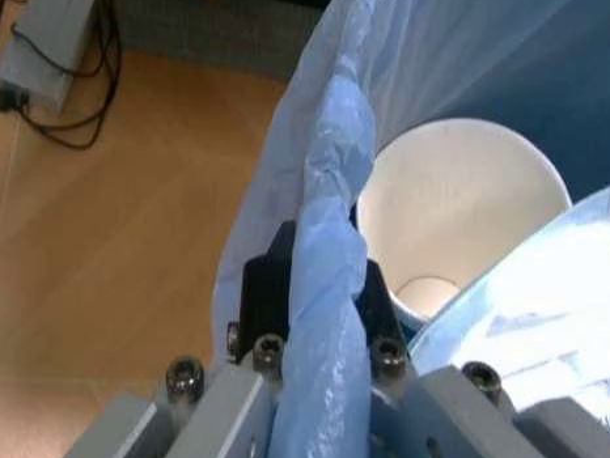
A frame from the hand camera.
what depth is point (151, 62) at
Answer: 40.5 in
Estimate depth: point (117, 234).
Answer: 34.1 in
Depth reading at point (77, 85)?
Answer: 37.2 in
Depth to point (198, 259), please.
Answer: 35.7 in
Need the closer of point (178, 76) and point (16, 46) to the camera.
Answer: Point (16, 46)
